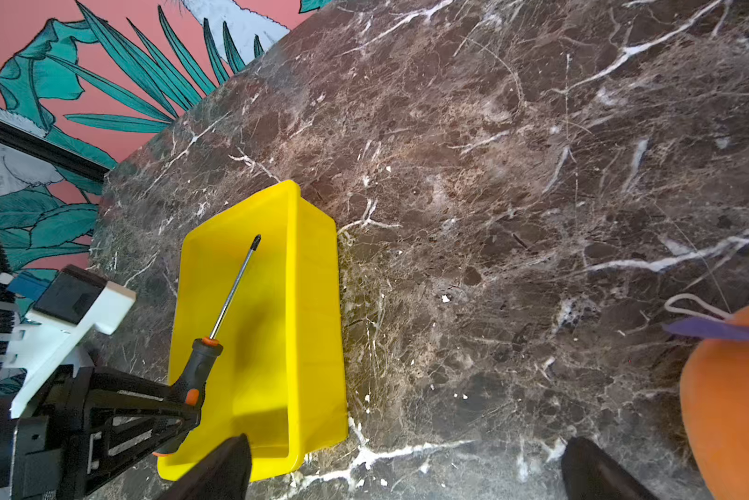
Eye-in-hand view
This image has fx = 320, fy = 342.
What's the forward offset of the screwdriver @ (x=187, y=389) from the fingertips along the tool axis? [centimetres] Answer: 14.2
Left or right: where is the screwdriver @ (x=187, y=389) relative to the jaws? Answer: left
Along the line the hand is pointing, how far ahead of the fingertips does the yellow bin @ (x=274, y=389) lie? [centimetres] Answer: 19.4
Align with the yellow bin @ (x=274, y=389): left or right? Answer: left
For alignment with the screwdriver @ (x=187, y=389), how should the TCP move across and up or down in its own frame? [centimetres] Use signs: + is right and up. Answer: -18.5, -12.0
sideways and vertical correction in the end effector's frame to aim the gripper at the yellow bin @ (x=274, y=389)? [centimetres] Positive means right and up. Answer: -13.7, -17.4
